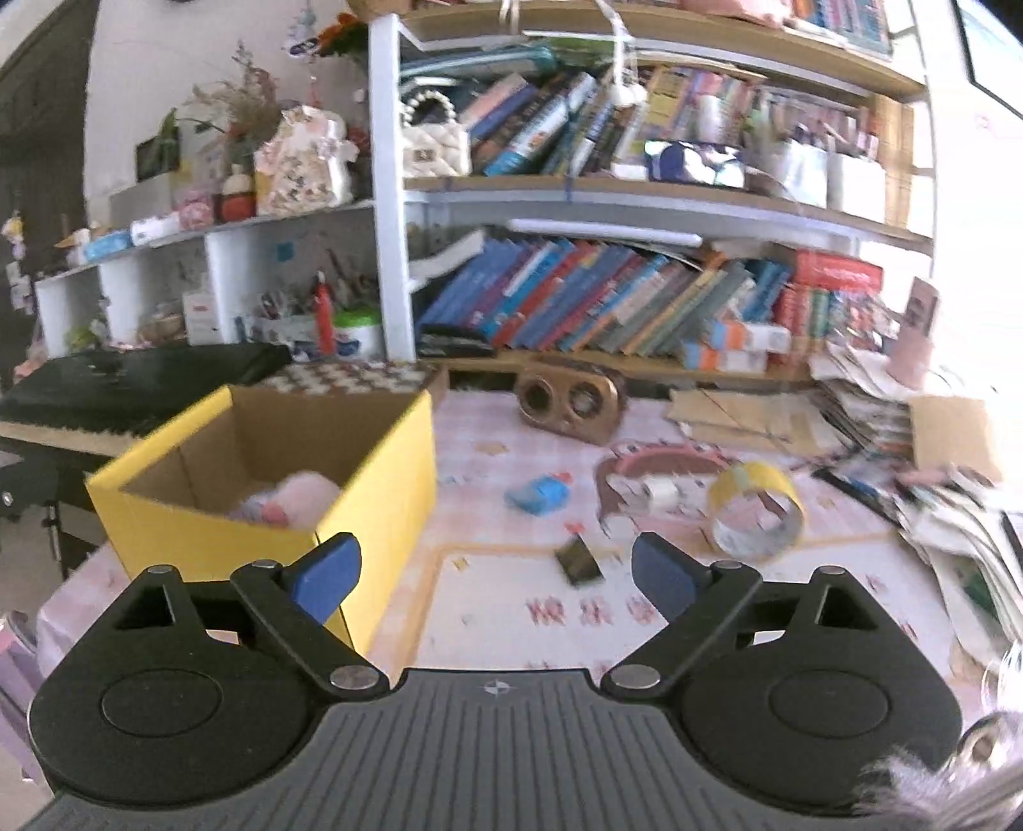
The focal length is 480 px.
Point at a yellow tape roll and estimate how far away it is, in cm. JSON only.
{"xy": [757, 513], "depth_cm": 43.3}
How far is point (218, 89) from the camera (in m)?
0.66
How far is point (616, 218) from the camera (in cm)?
77.8
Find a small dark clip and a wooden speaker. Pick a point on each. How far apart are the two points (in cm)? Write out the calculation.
Small dark clip: at (578, 561), depth ~ 37.1 cm
Wooden speaker: at (569, 400), depth ~ 57.6 cm
Difference across the image ~ 14.2 cm
Depth difference = 57.6 - 37.1 = 20.5 cm
Total distance = sqrt(difference across the image**2 + depth difference**2) = sqrt(14.2**2 + 20.5**2) = 24.9 cm
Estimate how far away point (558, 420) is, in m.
0.59
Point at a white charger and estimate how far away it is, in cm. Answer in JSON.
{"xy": [662, 491], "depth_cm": 44.1}
